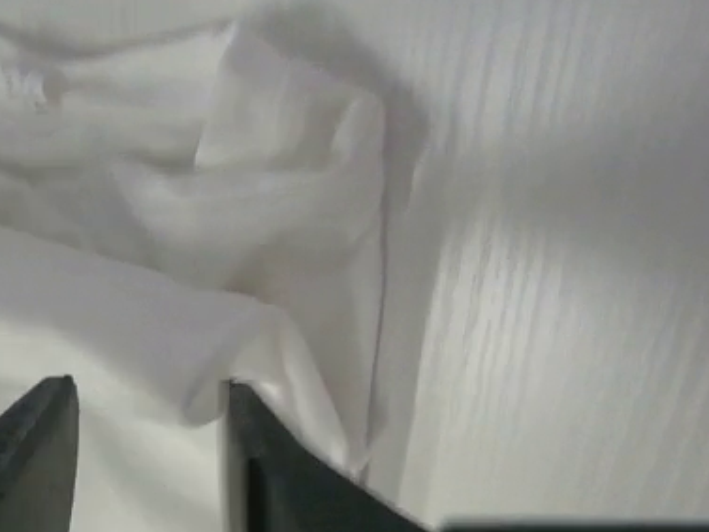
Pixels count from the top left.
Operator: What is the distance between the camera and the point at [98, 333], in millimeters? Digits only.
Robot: 192
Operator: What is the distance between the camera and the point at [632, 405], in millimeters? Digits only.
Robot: 180
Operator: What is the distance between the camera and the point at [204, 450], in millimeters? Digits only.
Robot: 243
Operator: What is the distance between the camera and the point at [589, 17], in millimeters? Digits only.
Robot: 160
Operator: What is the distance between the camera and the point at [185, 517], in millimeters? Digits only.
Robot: 262
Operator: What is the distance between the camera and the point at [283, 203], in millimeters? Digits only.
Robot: 208
